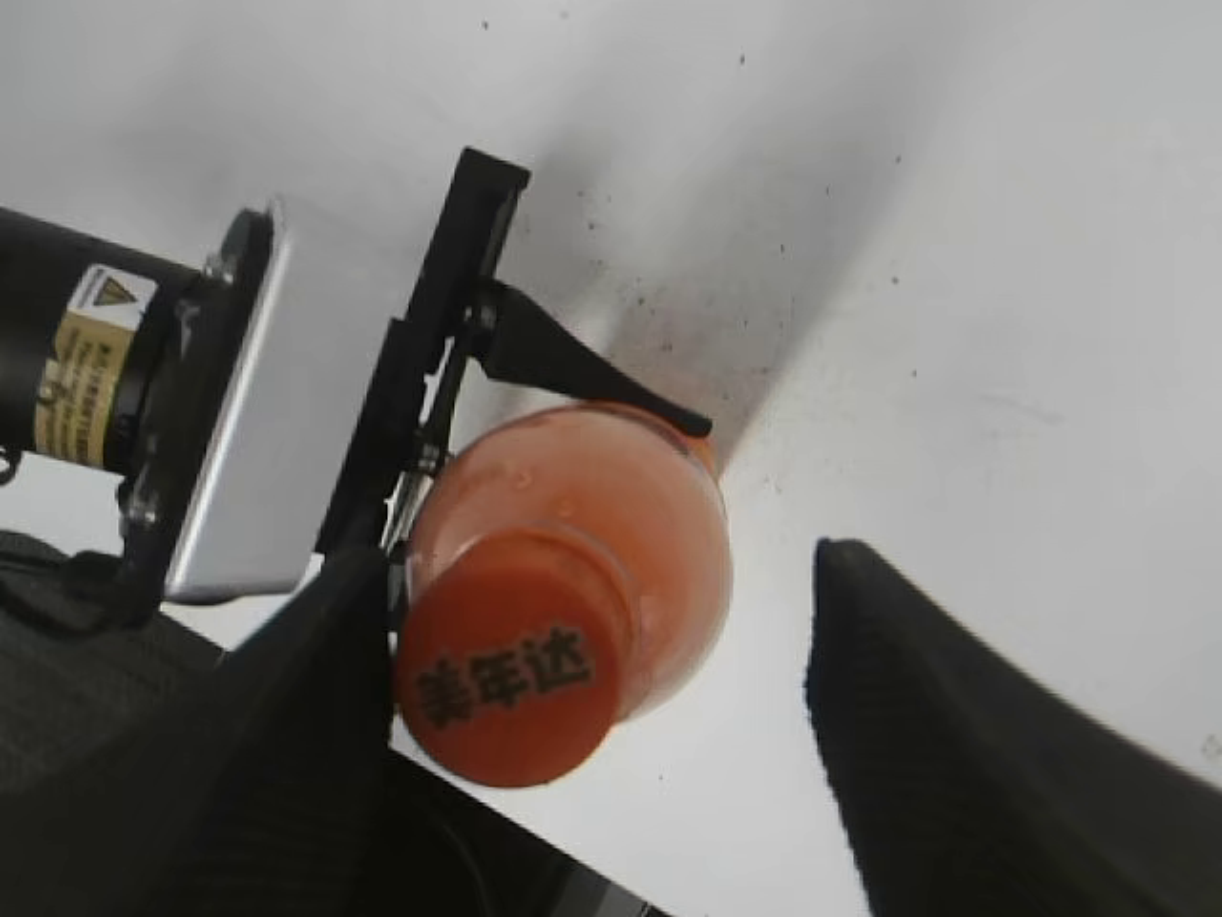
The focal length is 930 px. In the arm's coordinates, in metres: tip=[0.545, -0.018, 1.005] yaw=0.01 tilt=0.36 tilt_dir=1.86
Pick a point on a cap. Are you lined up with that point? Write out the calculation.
Cap: pixel (506, 669)
Spot straight below the gripper: (606, 620)
Offset right in the image ≈ -0.011 m
Offset up in the image ≈ -0.003 m
Image right, in the arm's axes = (cos(yaw), sin(yaw)) = (cos(0.01), sin(0.01)) = (1.000, 0.010)
Image up, in the arm's axes = (-sin(yaw), cos(yaw)) = (-0.010, 1.000)
Move = offset right × image right + offset up × image up = -0.011 × (1.000, 0.010) + (-0.003) × (-0.010, 1.000) = (-0.011, -0.003) m
Target = tip + move = (0.545, -0.018) + (-0.011, -0.003) = (0.534, -0.021) m
Distance to move = √((-0.011)² + (-0.003)²) = 0.011 m
Lined up (within 0.02 m)? 0.011 < 0.02, so yes
